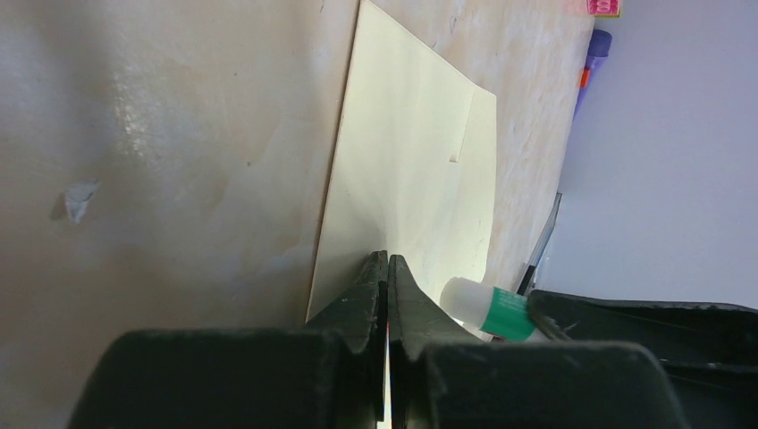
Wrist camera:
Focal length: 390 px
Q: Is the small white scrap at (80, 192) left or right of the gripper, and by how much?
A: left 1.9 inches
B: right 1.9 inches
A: A
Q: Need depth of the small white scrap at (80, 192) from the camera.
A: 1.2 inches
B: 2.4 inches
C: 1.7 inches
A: B
